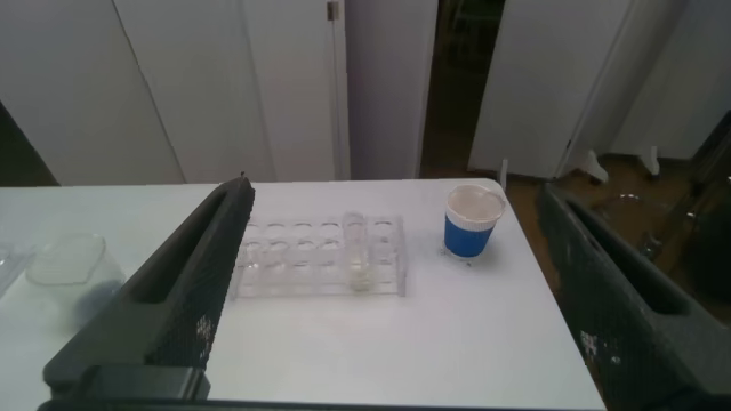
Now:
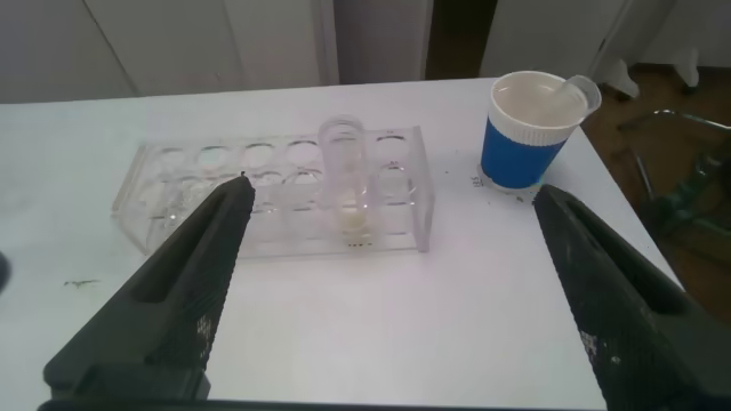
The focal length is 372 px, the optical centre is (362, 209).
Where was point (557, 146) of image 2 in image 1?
[487, 232]
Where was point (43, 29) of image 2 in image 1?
[117, 118]
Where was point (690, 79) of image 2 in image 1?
[652, 168]
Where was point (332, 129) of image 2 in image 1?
[348, 219]
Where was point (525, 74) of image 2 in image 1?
[467, 186]
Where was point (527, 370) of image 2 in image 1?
[463, 370]
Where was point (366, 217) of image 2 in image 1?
[366, 271]
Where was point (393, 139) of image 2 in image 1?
[384, 224]
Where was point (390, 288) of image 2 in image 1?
[380, 318]
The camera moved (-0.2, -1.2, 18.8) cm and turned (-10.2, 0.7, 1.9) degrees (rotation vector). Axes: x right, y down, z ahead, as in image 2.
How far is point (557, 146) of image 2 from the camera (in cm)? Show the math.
Same point in image 1: (487, 232)
Lens distortion: small
Corrected for the turn = (487, 232) rotated by (10.2, -0.7, -1.9) degrees = (482, 161)
Shift in x = 482 - 557 = -75 px
Pixels from centre = 482 - 362 = 120 px
Depth = (focal length * move right - pixels from centre * move ahead) / shift = (372 * (-0.2) - 120 * 18.8) / (-75) = (-74.4 - 2256) / (-75) = -2330.4 / (-75) = 31.1 cm
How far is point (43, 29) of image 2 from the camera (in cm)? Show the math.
Same point in image 1: (117, 118)
Lens distortion: small
Corrected for the turn = (117, 118) rotated by (10.2, -0.7, -1.9) degrees = (91, 52)
Shift in x = 91 - 43 = 48 px
Pixels from centre = 91 - 362 = -271 px
Depth = (focal length * move right - pixels from centre * move ahead) / shift = (372 * (-0.2) - (-271) * 18.8) / 48 = (-74.4 - (-5094.8)) / 48 = 5020.4 / 48 = 104.6 cm
